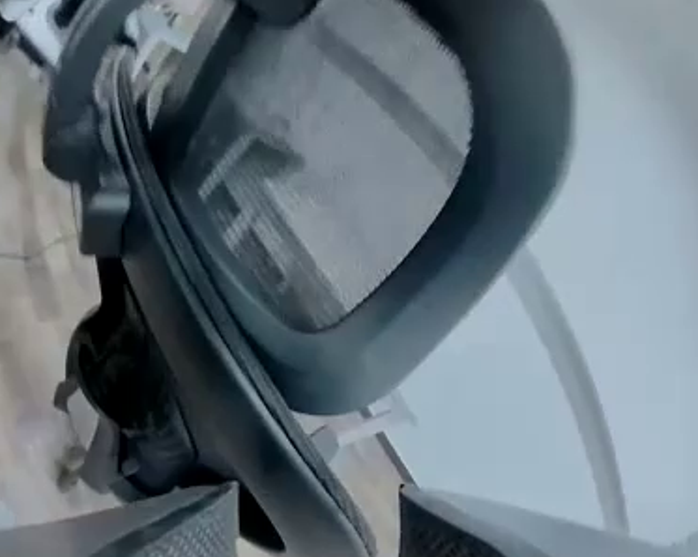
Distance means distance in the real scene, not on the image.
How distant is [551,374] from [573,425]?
0.351 meters

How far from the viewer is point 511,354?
139.3 cm

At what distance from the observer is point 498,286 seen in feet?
4.630

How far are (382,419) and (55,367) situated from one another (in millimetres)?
1116

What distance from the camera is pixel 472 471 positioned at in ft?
4.837

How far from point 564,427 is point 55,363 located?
235.5 centimetres

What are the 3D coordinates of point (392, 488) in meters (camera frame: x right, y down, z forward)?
(0.322, 1.359, 1.528)

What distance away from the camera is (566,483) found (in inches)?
48.71

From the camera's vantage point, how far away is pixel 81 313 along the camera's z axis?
2.569 ft

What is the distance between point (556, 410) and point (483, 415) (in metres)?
0.417

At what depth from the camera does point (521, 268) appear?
4.466ft

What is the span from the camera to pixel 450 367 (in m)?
1.524

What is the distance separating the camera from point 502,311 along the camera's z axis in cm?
140.8

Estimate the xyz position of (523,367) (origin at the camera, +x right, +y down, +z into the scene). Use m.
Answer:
(0.951, 0.436, 1.370)

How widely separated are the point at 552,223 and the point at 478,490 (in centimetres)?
164.5

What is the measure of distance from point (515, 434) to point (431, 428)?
51.0cm

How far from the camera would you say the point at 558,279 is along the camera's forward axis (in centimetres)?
124.5

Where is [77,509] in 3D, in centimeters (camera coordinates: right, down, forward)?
(-73.7, 58.6, 38.8)
